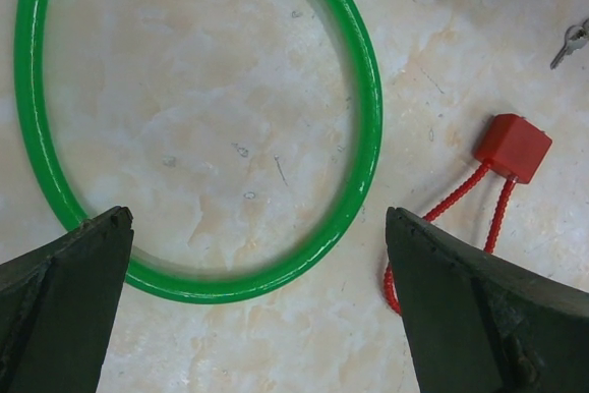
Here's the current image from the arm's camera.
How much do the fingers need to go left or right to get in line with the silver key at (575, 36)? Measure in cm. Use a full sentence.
In the left-right direction, the silver key at (575, 36) is displaced from the claw by 20.2cm to the right.
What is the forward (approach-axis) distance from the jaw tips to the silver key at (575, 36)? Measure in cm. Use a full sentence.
In the pointing direction, the distance still to close between the jaws and the silver key at (575, 36) is 15.9cm.
